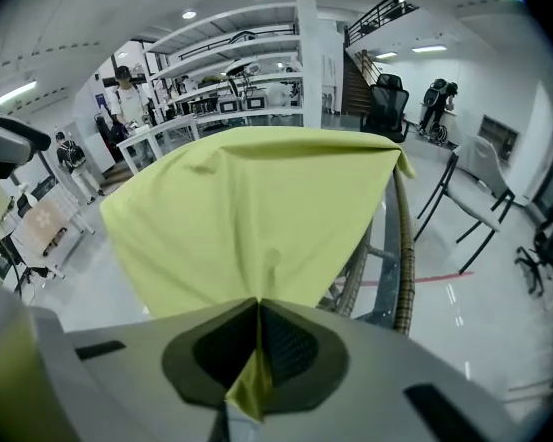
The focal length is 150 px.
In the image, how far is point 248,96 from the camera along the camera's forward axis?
1.49m

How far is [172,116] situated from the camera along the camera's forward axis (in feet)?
4.81

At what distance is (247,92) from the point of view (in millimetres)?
1432

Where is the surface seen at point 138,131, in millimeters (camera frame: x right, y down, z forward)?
(-1546, -1066, 1185)

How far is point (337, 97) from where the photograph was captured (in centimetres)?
317.2

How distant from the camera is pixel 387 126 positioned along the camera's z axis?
163.1 centimetres

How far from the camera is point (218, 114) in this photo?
1.75 metres

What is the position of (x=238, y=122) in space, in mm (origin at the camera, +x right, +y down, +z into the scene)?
(-774, -2160, 2913)

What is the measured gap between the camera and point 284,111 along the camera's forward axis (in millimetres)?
1631

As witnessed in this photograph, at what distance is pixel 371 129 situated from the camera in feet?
5.04

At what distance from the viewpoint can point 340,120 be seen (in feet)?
9.06
